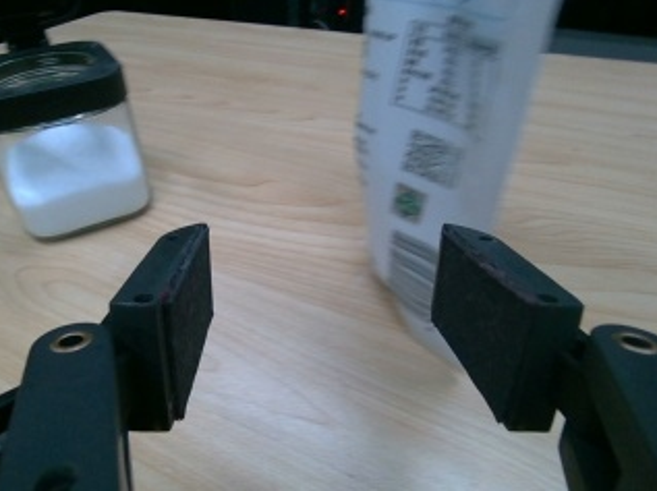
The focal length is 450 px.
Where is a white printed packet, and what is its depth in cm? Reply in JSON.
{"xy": [454, 44], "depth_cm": 13.1}
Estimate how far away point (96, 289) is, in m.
0.22
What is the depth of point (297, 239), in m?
0.24
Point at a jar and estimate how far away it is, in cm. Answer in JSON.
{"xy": [42, 94], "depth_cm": 19.8}
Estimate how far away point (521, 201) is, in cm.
25.8
